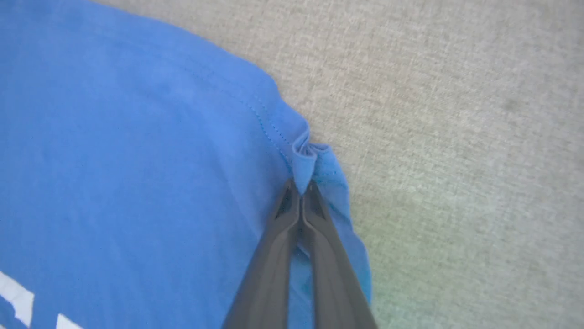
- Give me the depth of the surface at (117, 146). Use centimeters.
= 12.3
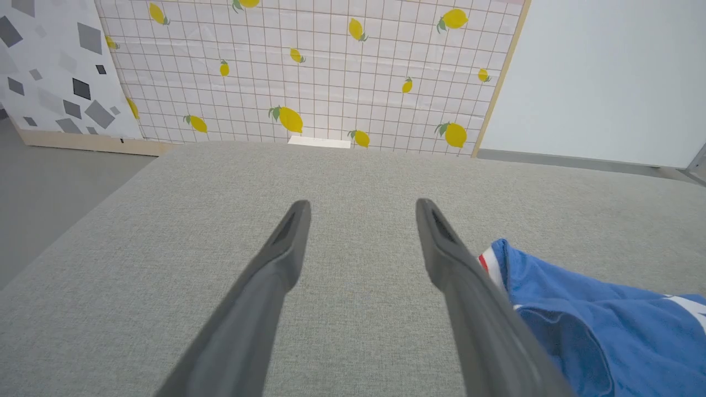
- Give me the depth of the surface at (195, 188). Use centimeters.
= 33.1
